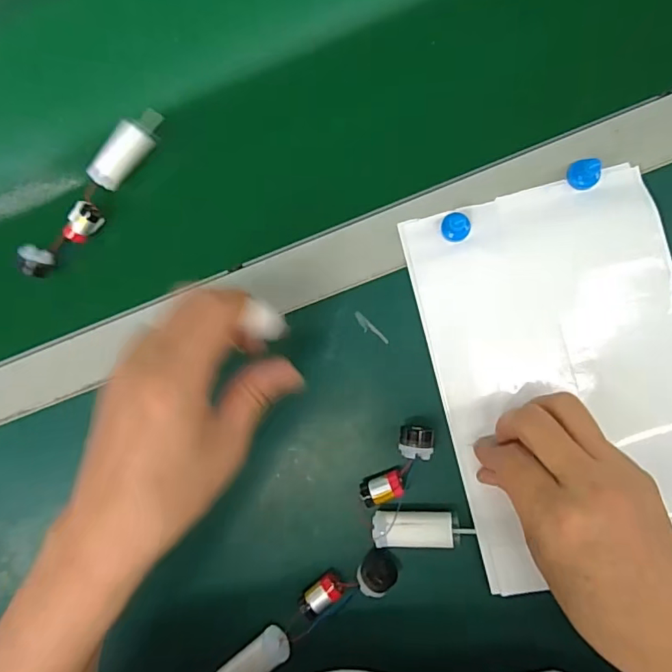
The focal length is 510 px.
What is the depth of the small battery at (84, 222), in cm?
37.6
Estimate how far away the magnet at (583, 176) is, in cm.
32.2
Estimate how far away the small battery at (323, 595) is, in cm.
33.0
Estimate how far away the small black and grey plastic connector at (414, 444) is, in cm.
32.6
